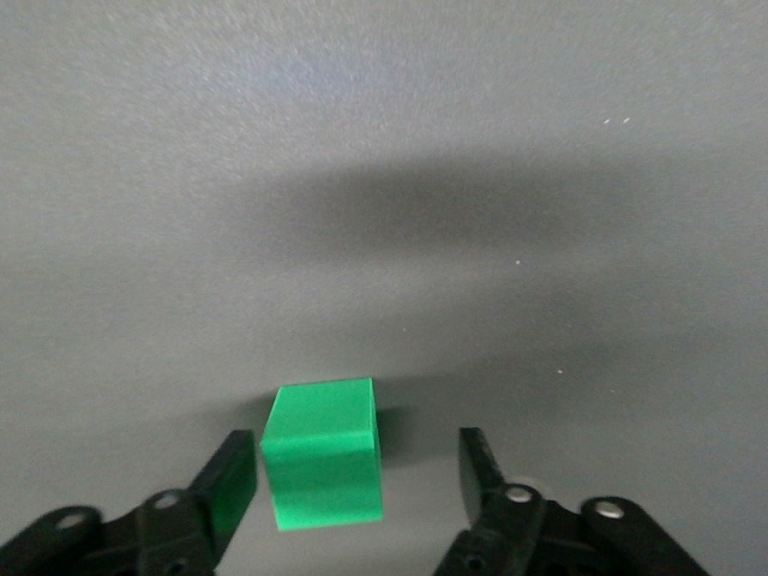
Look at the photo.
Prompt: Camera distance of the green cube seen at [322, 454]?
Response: The depth of the green cube seen at [322, 454] is 13.9 centimetres.

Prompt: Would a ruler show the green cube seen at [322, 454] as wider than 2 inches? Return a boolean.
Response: false

